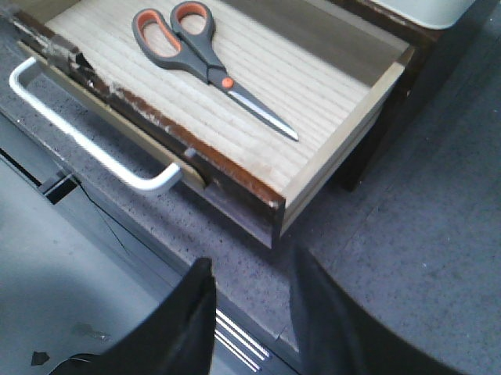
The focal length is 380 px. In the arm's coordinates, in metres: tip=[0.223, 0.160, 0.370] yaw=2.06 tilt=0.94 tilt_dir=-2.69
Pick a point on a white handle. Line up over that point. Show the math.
White handle: pixel (23, 74)
Where the gripper would land: below the image
Error right in the image ≈ -0.172 m
Error up in the image ≈ 0.198 m
Image right, in the arm's axes = (cos(yaw), sin(yaw)) = (cos(2.06), sin(2.06)) = (-0.470, 0.883)
Image up, in the arm's axes = (-sin(yaw), cos(yaw)) = (-0.883, -0.470)
Move = error right × image right + error up × image up = -0.172 × (-0.470, 0.883) + 0.198 × (-0.883, -0.470) = (-0.094, -0.245) m
New position = tip + move = (0.223, 0.160) + (-0.094, -0.245) = (0.129, -0.085) m
Length of the move = √((-0.094)² + (-0.245)²) = 0.262 m
Lined up to begin with (within 0.02 m)? 0.262 ≥ 0.02, so no
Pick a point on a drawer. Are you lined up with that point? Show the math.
Drawer: pixel (322, 66)
Where the gripper would land: below the image
Error right in the image ≈ 0.068 m
Error up in the image ≈ 0.232 m
Image right, in the arm's axes = (cos(yaw), sin(yaw)) = (cos(2.06), sin(2.06)) = (-0.470, 0.883)
Image up, in the arm's axes = (-sin(yaw), cos(yaw)) = (-0.883, -0.470)
Move = error right × image right + error up × image up = 0.068 × (-0.470, 0.883) + 0.232 × (-0.883, -0.470) = (-0.237, -0.049) m
New position = tip + move = (0.223, 0.160) + (-0.237, -0.049) = (-0.014, 0.111) m
Length of the move = √((-0.237)² + (-0.049)²) = 0.242 m
Lined up (within 0.02 m)? 0.242 ≥ 0.02, so no
